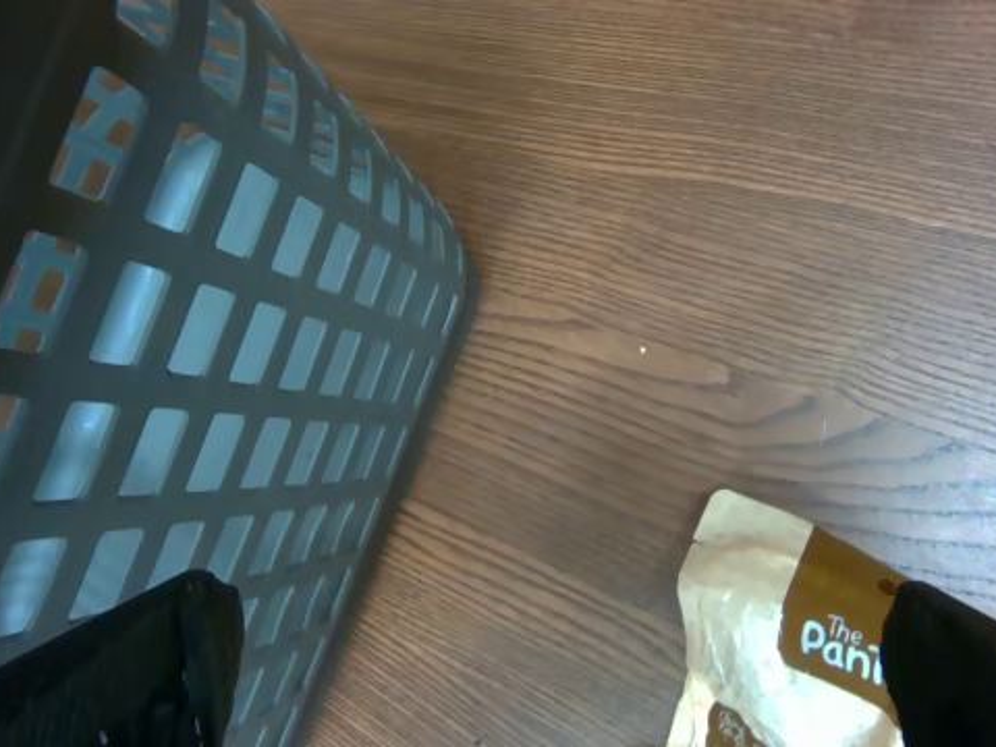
- Give me the in-plane correction for aiming the gripper at the grey basket at pixel <183, 283>. In inches, please. Return JSON. Positive means right and up.
- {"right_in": -4, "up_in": 1}
- How far is it, along the gripper's heading, from the fingertips to the grey basket at pixel <183, 283> (inches)? Return JSON.
- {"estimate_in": 4}
